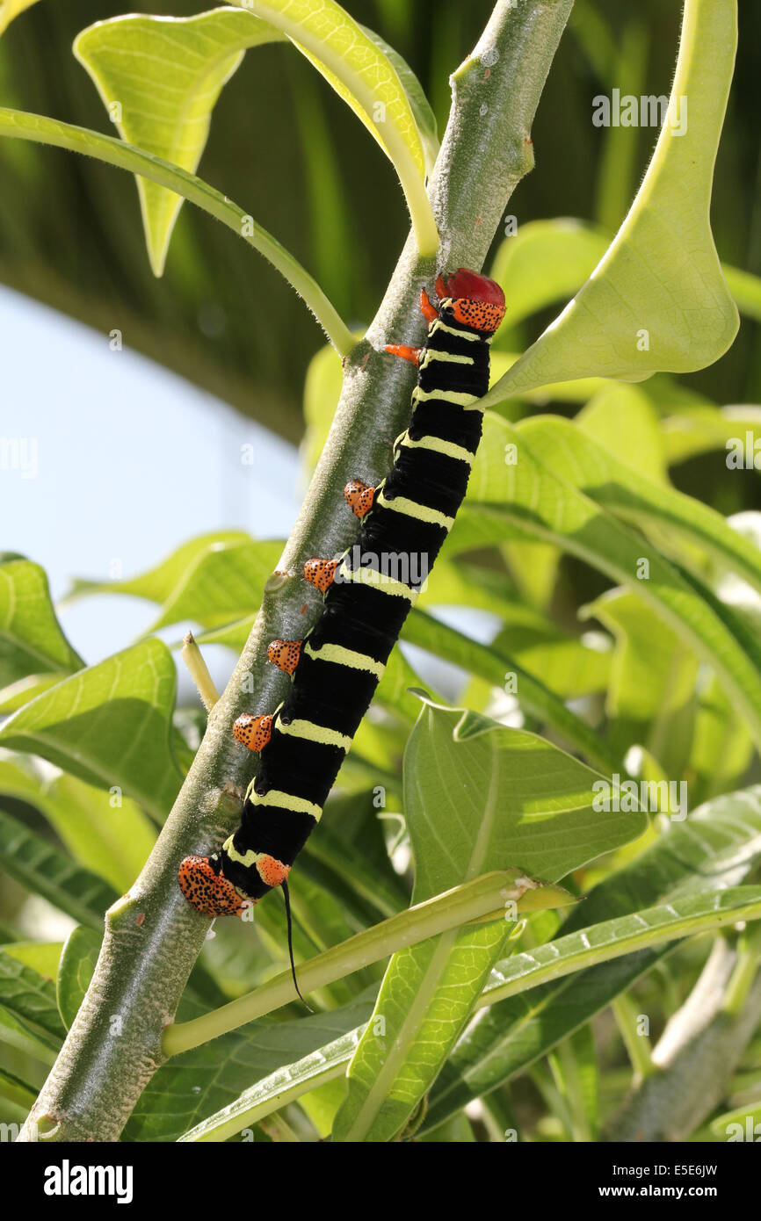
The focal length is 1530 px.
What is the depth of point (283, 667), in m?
0.254
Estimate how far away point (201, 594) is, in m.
0.357
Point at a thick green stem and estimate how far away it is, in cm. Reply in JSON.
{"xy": [362, 954], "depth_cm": 25.4}
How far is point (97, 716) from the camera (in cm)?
30.3
